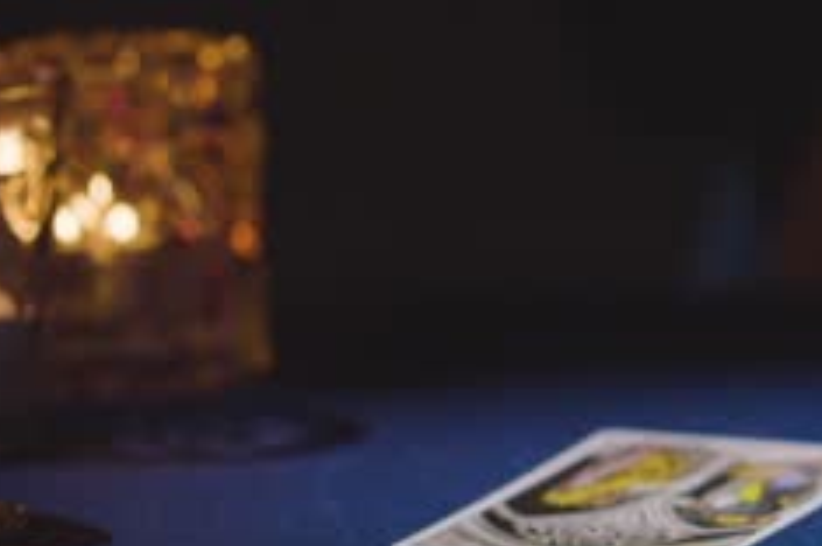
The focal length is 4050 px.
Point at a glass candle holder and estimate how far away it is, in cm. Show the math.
Position in the image: (152, 211)
Endpoints: (138, 33), (166, 393)
Size in the image = √((166 − 138)² + (393 − 33)²) = 361 px
True size ≈ 11.2 cm
Depth = focal length × true size ÷ size in the image = 4050 × 11.2 ÷ 361 = 125.7 cm
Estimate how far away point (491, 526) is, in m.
1.05
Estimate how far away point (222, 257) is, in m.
1.26
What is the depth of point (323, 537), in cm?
104.9
